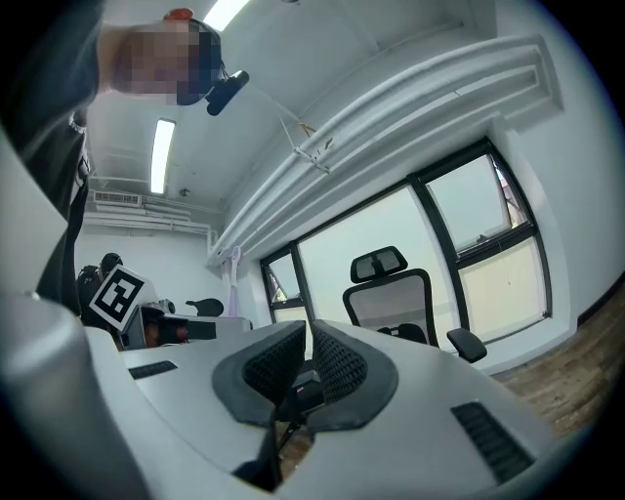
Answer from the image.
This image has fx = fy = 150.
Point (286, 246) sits 225 cm from the camera.
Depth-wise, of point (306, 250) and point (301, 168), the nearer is point (301, 168).
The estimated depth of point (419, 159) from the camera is 98 cm.
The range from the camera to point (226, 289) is 259 cm.
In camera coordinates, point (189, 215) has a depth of 239 cm.
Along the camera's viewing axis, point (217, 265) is 271 cm out.
